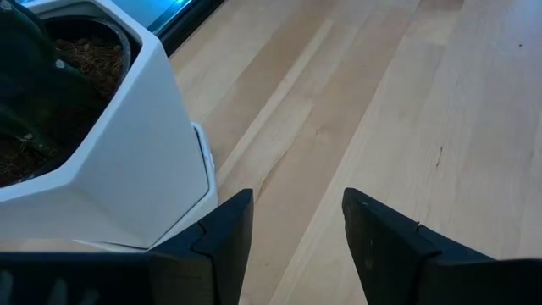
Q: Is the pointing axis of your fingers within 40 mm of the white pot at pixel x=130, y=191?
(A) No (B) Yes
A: (A) No
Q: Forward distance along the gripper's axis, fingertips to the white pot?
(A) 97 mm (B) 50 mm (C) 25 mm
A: (C) 25 mm
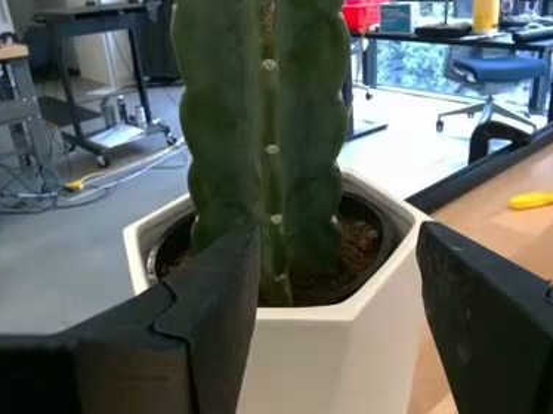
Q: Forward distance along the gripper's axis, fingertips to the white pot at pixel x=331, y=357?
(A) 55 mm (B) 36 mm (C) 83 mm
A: (B) 36 mm
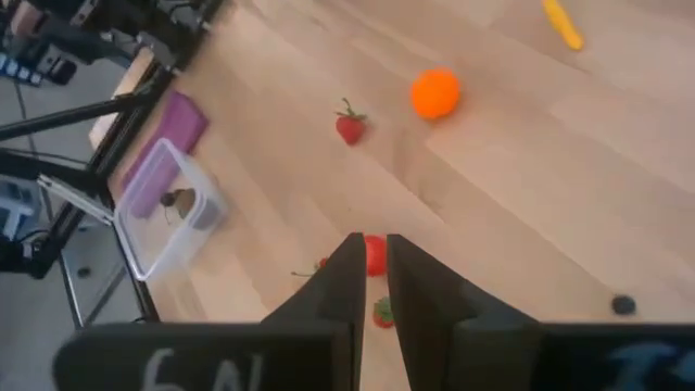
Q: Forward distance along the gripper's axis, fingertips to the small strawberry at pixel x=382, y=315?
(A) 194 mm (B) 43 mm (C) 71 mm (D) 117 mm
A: (A) 194 mm
